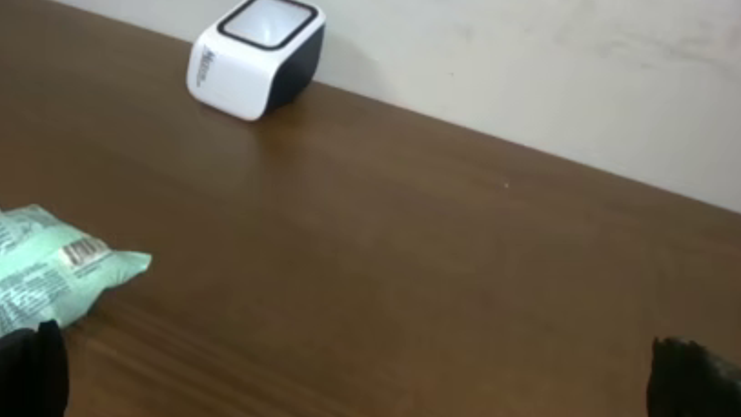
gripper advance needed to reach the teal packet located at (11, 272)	155 millimeters
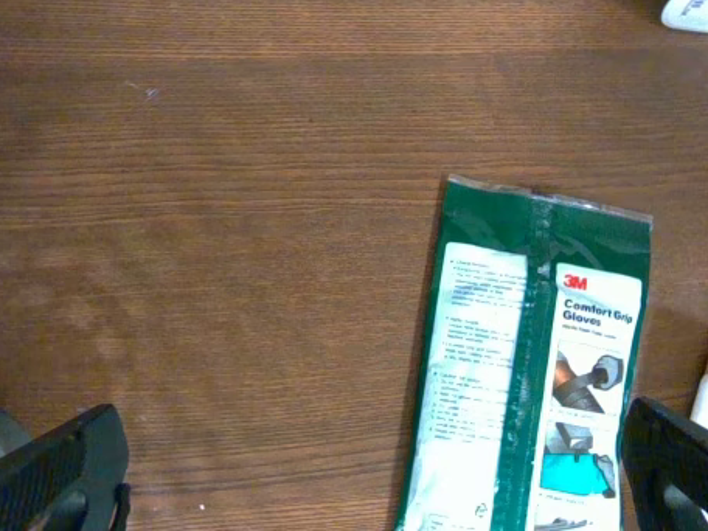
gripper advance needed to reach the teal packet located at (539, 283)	203 millimeters
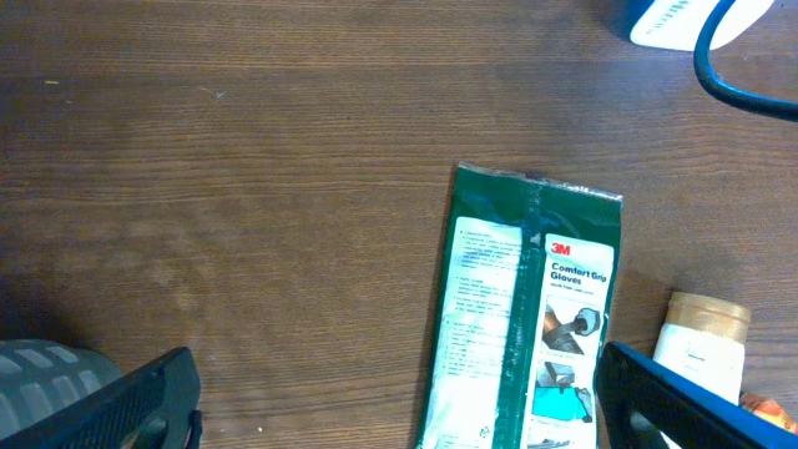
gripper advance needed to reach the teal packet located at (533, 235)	210 millimeters
